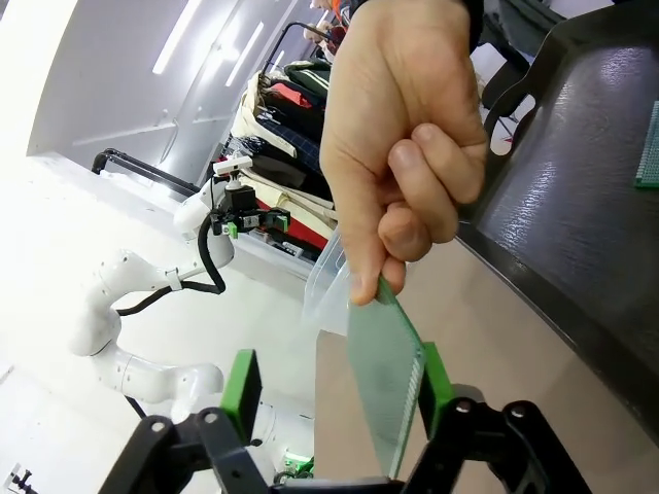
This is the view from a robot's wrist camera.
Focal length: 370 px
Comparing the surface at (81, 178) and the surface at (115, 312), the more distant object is the surface at (81, 178).
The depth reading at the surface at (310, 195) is 184 centimetres.
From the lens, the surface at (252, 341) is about 196 centimetres away.
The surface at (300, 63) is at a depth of 161 centimetres.
